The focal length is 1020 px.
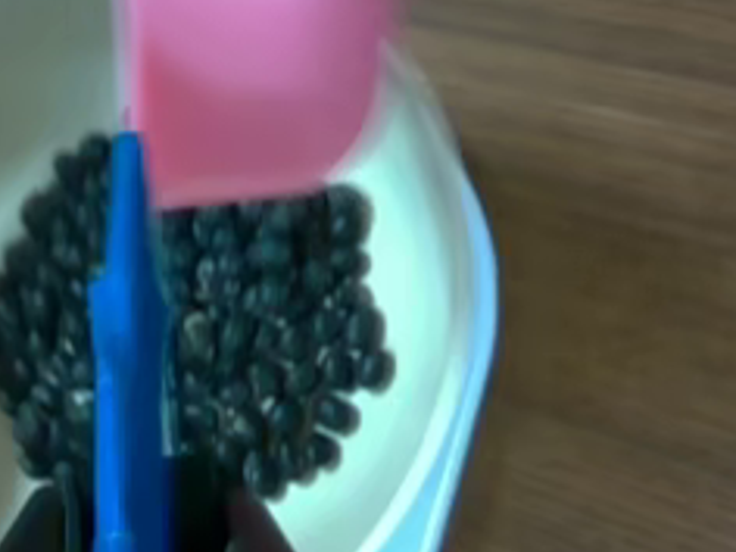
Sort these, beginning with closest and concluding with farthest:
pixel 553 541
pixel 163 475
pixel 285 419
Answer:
pixel 163 475 < pixel 285 419 < pixel 553 541

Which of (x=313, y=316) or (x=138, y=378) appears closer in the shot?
(x=138, y=378)

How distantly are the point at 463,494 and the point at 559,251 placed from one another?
0.07 metres

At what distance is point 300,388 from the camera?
0.848 ft

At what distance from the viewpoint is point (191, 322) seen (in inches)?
10.26

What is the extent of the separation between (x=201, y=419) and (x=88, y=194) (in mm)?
72

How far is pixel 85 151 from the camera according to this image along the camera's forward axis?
281 millimetres

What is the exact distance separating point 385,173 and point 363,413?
0.06 m

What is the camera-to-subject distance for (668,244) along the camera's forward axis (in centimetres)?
29.3

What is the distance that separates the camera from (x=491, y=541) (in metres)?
0.29

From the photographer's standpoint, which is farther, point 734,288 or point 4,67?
point 734,288

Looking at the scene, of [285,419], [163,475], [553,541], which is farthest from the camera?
[553,541]

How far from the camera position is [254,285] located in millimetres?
262

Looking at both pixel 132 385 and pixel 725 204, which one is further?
pixel 725 204

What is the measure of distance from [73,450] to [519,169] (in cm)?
14.8

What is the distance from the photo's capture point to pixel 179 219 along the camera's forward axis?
267 mm

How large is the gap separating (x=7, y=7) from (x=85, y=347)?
95 mm

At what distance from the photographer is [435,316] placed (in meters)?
0.24

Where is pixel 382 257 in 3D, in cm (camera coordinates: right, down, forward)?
(0.3, -0.5, 26.3)

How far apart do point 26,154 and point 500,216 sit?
0.450 ft

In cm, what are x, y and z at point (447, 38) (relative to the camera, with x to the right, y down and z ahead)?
(2.4, -7.2, 31.5)

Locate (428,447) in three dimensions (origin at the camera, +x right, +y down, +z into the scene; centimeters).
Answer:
(1.0, 3.1, 19.4)

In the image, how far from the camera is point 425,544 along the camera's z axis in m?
0.27
